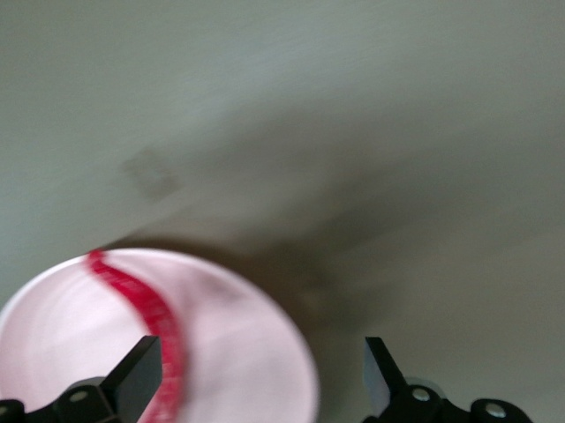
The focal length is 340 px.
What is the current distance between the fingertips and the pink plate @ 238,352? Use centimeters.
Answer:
5.6
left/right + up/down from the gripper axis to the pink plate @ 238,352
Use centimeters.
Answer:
left 1.9 and down 2.7
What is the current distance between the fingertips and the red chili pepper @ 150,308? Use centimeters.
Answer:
8.1
